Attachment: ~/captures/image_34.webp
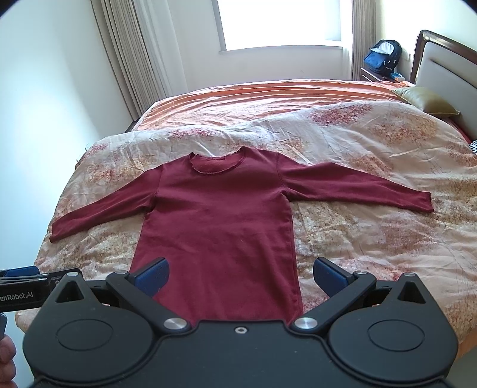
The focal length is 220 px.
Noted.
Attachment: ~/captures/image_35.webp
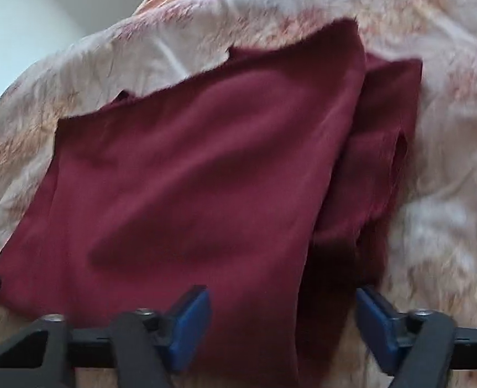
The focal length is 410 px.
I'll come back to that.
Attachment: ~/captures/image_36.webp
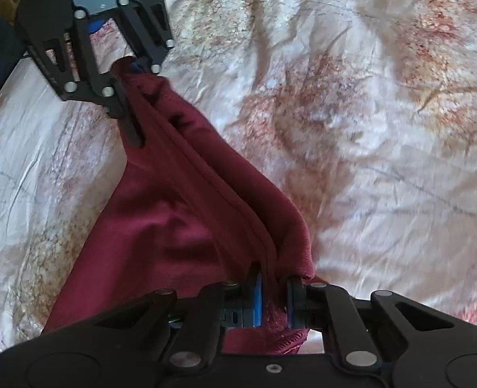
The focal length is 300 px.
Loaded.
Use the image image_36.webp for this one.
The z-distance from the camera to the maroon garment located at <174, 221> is 0.31 metres.
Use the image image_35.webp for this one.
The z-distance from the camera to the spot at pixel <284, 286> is 0.19 metres.
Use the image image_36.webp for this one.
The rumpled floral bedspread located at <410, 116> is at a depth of 0.30 metres.
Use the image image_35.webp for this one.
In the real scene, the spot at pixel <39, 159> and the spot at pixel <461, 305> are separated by 0.56 metres, point to point.
